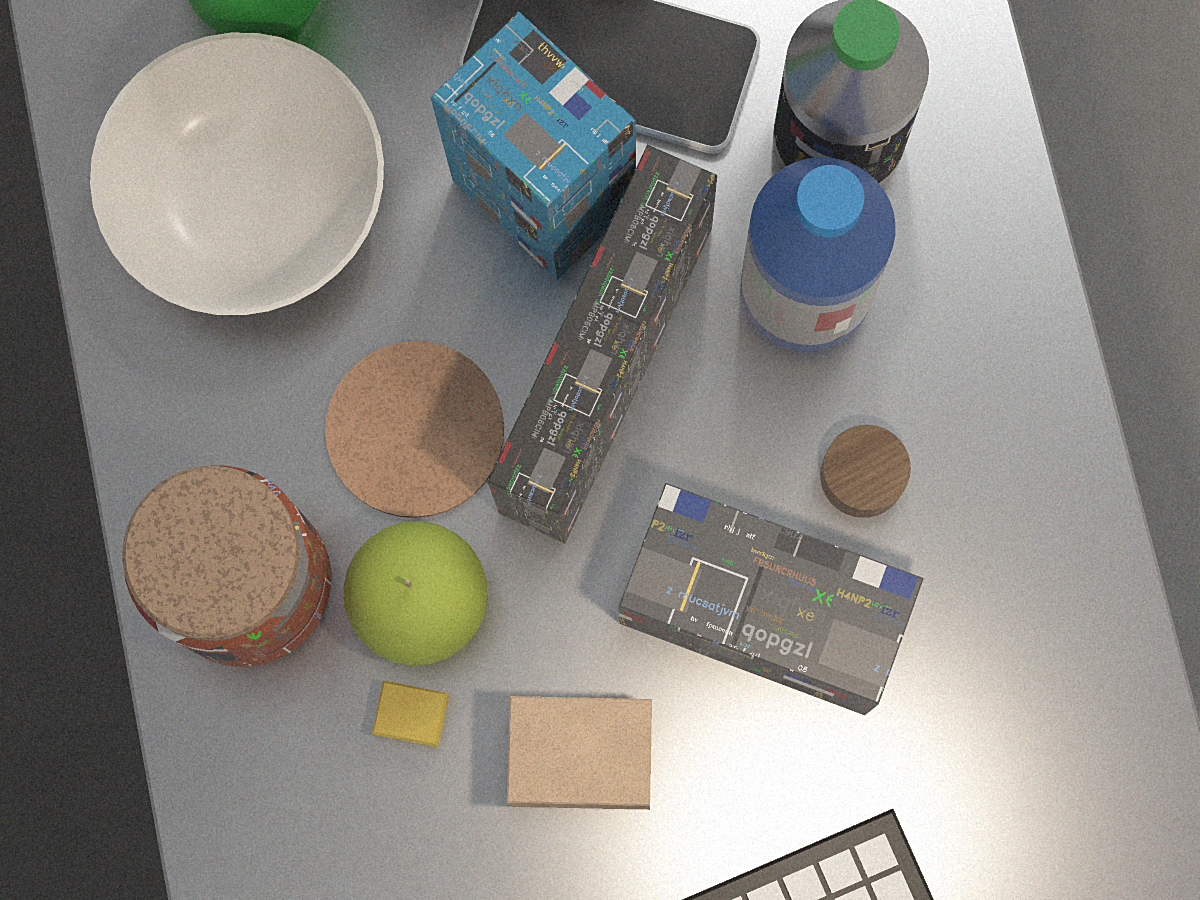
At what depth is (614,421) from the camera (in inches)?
46.02

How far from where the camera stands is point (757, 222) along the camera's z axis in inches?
43.59

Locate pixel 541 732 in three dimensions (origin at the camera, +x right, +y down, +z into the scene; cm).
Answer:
(-2.8, 13.4, 112.8)

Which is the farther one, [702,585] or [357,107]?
[357,107]

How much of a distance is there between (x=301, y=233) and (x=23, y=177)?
93.9 centimetres

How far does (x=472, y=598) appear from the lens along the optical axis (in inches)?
44.97

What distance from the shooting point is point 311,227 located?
1.23m

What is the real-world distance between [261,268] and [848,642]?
0.36 metres

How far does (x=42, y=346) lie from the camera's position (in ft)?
6.75

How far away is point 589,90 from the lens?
1102 mm

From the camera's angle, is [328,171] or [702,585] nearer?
[702,585]

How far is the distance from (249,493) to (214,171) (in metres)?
0.22

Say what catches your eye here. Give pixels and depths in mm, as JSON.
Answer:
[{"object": "block", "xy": [410, 714], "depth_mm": 1168}]

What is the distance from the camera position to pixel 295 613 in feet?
3.67

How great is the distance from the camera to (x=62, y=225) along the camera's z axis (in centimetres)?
123.3

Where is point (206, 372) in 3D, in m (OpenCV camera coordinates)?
(-0.201, -0.040, 1.217)

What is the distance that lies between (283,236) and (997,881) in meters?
0.48
